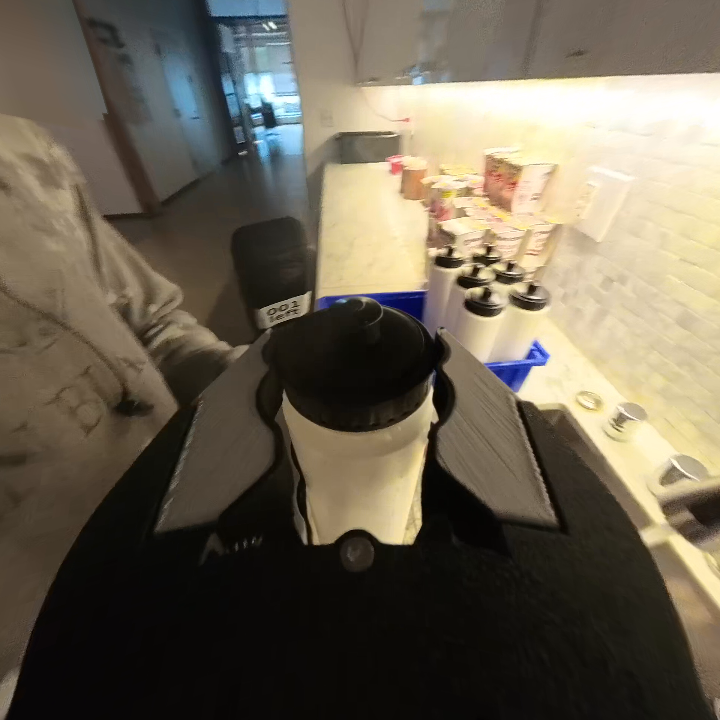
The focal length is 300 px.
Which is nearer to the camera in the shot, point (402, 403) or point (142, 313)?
point (402, 403)

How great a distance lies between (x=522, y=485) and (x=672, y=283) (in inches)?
25.76

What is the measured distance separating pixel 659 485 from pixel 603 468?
71 mm

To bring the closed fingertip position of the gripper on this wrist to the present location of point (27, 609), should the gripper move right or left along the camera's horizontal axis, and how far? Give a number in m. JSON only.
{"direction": "left", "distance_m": 0.156}

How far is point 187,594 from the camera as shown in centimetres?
4.7

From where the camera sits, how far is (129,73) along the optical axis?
4.109 meters

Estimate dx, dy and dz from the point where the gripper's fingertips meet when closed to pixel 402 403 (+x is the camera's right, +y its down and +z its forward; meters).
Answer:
(0.015, 0.030, -0.043)

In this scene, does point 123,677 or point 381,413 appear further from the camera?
point 381,413

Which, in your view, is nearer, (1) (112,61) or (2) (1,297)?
(2) (1,297)

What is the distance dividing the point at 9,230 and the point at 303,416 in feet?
0.686

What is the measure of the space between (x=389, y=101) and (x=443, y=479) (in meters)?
3.246

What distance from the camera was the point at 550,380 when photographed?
2.080ft

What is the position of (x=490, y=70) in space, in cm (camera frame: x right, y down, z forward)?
(16.9, -37.7, 39.3)

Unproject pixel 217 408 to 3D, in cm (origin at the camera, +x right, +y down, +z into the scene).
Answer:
(-4.1, 1.4, 8.8)

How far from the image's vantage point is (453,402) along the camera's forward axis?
0.299ft

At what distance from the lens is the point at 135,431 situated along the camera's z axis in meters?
0.220

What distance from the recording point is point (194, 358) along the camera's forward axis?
32.5cm

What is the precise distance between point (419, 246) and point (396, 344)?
45.94 inches

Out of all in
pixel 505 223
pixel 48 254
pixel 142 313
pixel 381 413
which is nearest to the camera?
pixel 381 413

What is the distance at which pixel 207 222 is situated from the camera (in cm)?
418.0

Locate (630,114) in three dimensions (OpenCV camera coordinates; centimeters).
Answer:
(48.7, -44.0, 54.3)

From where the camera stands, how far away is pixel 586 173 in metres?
0.644

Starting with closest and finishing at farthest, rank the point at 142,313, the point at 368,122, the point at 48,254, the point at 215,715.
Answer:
the point at 215,715 → the point at 48,254 → the point at 142,313 → the point at 368,122

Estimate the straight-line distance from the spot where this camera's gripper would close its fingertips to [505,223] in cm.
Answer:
74.3

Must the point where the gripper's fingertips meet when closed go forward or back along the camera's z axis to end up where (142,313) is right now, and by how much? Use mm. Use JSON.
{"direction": "forward", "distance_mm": 168}

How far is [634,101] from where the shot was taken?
53.4cm

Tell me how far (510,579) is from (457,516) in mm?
20
